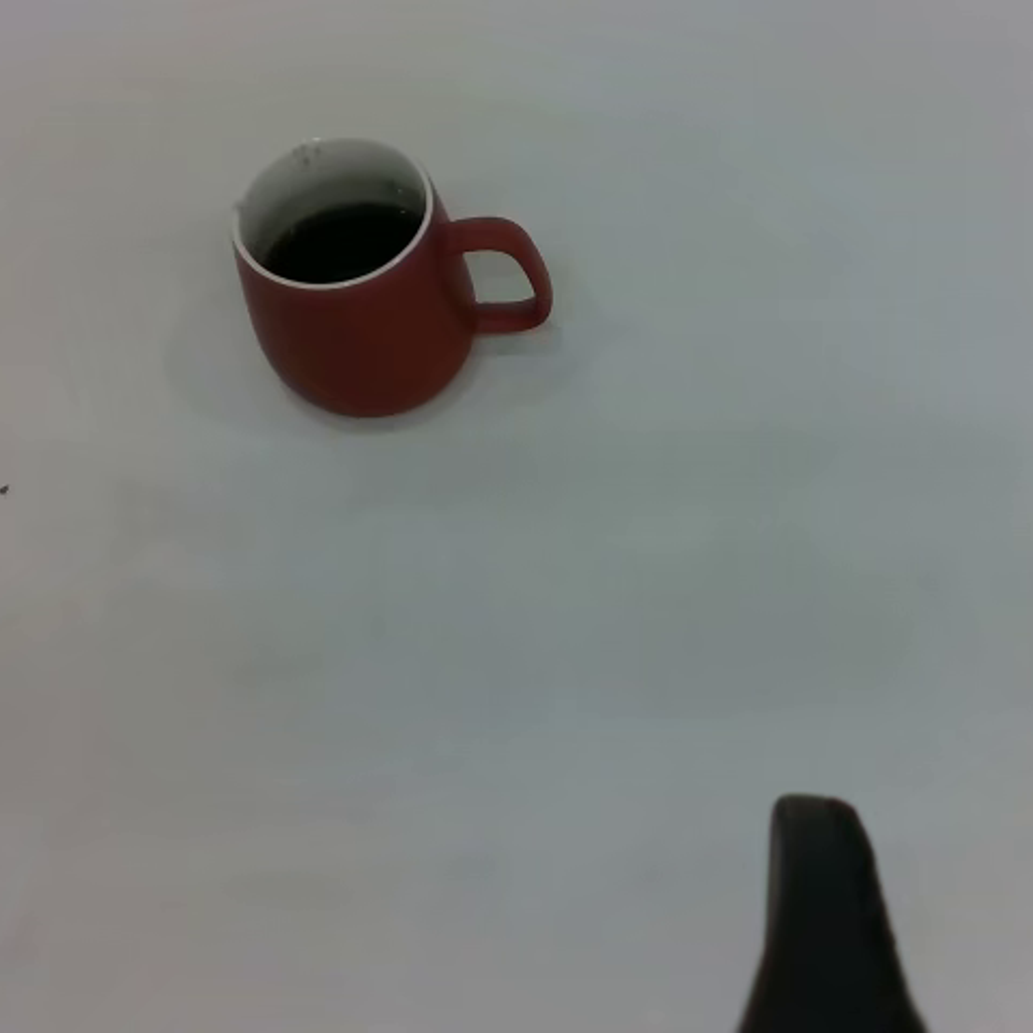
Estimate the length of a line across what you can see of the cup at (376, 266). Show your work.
Real size ≈ 11.6 cm
Opposite edges: (295, 147), (453, 378)
Size in the image = √((453 - 295)² + (378 - 147)²) = 280 px
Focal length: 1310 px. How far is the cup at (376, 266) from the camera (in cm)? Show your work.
Depth = focal length × real size / size in the image = 1310 × 11.6 / 280 = 54.3 cm
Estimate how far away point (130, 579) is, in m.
0.536
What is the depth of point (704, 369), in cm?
58.9
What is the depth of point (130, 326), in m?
0.601
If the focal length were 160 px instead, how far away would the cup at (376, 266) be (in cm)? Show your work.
Depth = focal length × real size / size in the image = 160 × 11.6 / 280 = 6.6 cm
